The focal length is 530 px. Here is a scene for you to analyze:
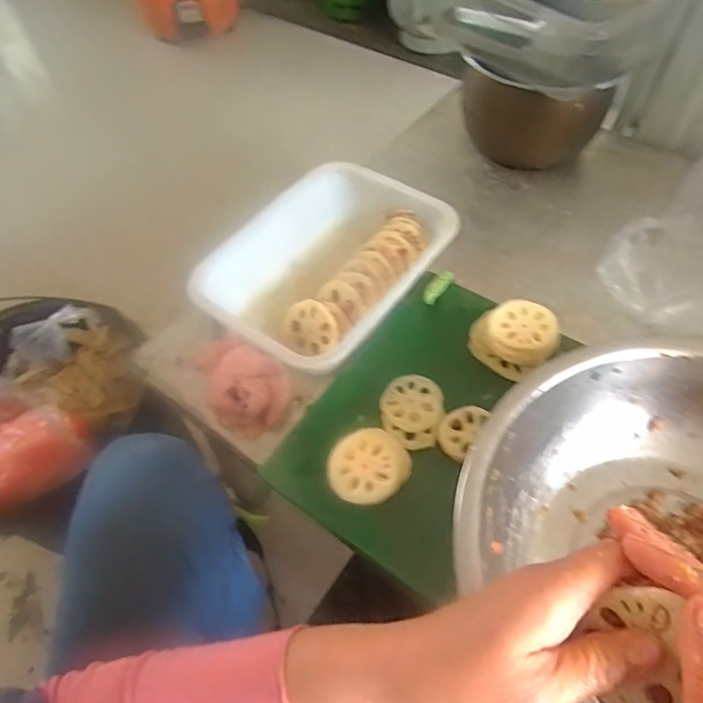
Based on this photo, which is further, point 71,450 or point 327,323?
point 71,450

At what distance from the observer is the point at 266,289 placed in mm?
635

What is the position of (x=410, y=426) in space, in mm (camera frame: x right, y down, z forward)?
(58, 74, 518)

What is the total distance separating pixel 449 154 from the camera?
2.755 feet

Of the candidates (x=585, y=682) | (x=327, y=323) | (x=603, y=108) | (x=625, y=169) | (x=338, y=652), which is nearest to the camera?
(x=585, y=682)

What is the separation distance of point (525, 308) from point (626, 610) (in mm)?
340

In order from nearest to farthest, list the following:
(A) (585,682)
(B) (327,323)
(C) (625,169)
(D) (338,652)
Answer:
(A) (585,682)
(D) (338,652)
(B) (327,323)
(C) (625,169)

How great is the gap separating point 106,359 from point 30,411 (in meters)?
0.122

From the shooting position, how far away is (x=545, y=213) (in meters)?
0.713

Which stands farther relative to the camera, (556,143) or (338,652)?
(556,143)

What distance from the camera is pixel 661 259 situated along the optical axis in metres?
0.652

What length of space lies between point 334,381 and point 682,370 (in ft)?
1.071

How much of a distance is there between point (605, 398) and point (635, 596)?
0.268 meters

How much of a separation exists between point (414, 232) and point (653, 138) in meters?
0.465

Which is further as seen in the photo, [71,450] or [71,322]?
[71,322]

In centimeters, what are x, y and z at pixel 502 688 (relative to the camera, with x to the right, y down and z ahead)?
(6.3, 14.1, 21.9)

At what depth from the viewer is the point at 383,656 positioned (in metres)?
0.239

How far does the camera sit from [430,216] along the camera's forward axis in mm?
650

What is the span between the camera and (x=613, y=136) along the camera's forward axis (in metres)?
0.842

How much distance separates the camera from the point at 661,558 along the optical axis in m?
0.236

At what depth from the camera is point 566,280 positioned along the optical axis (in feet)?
2.112

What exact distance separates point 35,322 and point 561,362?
0.655 m

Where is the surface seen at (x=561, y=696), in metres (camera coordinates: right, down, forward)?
(0.089, 0.146, 0.222)
